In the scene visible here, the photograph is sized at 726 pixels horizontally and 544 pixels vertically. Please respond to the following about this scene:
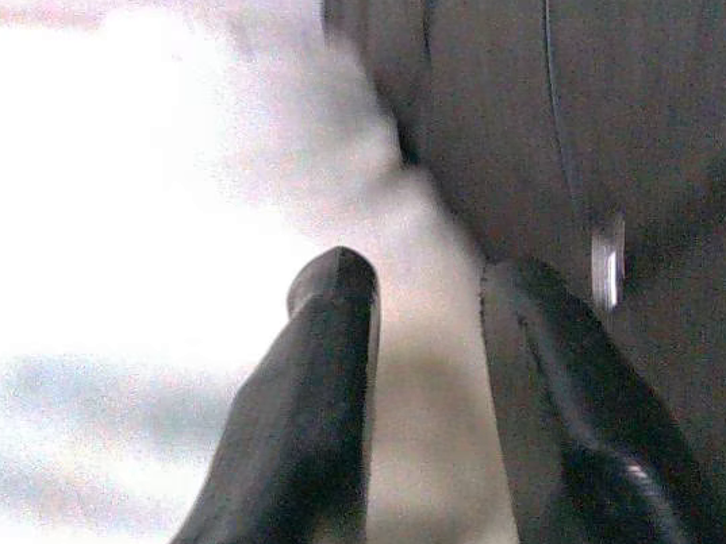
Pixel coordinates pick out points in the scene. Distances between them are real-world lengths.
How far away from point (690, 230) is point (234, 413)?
0.406ft

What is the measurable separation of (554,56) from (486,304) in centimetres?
13.0

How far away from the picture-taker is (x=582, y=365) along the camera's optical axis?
6.5 centimetres

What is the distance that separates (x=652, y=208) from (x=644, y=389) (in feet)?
0.336

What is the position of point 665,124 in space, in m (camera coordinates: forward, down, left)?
(0.141, -0.039, -0.080)

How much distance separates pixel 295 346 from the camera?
0.223 ft

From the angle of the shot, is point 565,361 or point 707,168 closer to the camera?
point 565,361

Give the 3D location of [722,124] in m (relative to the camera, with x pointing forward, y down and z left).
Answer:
(0.124, -0.034, -0.084)

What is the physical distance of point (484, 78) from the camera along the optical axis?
0.257 metres

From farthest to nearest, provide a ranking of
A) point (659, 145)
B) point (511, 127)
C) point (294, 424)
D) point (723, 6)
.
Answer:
point (511, 127) → point (659, 145) → point (723, 6) → point (294, 424)

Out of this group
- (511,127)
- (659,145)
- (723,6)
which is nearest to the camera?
(723,6)

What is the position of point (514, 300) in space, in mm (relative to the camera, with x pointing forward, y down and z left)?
(80, 4, -22)

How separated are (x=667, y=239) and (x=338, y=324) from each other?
0.369 ft

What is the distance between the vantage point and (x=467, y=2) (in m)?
0.280

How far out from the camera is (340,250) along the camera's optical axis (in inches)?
3.81

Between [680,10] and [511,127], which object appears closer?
[680,10]

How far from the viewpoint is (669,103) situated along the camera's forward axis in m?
0.139

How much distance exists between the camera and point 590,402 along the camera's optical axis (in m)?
0.062

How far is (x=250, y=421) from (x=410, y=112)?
348mm

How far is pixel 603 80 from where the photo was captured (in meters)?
0.165

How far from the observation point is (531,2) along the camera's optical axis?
0.205m

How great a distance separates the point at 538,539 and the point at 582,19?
0.164 metres
